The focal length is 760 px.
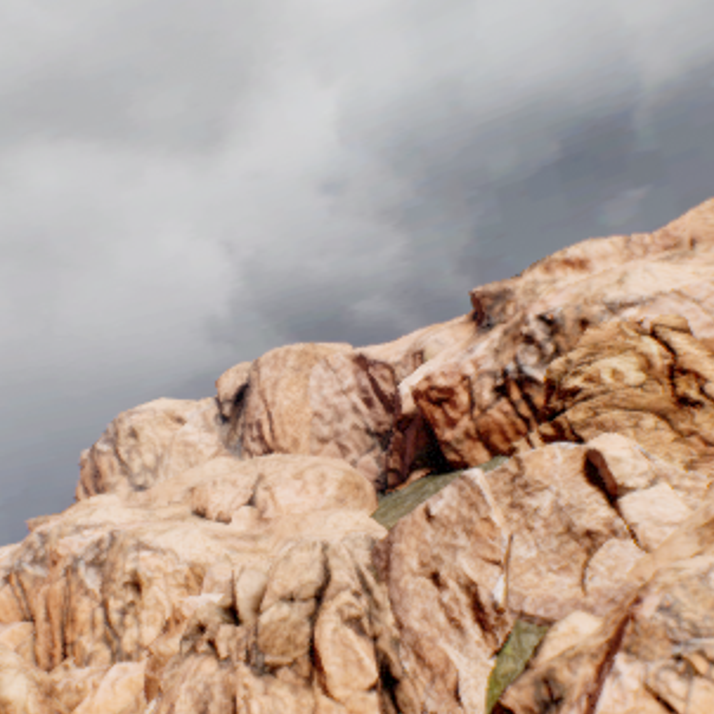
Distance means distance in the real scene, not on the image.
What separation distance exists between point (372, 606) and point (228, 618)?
7.54 m

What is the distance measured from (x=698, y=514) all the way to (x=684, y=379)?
6.67 meters

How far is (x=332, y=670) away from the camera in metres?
25.4

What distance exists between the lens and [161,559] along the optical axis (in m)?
70.8

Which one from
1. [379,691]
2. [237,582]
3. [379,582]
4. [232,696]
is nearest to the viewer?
[379,691]

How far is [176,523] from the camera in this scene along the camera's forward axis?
7554cm

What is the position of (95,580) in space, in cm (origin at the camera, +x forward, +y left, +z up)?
(7254, 2621, -2254)

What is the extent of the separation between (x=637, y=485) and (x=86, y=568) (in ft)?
202

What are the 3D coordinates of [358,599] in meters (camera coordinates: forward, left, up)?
(26.94, 0.05, -8.83)

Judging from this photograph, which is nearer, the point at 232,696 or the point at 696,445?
the point at 232,696

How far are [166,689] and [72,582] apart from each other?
160 feet

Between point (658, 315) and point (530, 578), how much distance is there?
12.9 meters

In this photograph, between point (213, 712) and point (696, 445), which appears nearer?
point (213, 712)

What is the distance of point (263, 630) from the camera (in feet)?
89.8

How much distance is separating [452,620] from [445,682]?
6.84 feet

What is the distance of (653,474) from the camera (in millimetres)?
27210

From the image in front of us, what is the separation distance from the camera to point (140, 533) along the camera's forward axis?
241ft

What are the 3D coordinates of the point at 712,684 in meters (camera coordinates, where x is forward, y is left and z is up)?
(18.79, -8.54, -8.03)

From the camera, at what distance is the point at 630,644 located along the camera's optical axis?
2047 centimetres

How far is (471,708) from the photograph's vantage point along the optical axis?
2442 cm

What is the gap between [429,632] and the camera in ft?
87.4

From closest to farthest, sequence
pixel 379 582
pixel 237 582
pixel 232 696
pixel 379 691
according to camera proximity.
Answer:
1. pixel 379 691
2. pixel 232 696
3. pixel 379 582
4. pixel 237 582
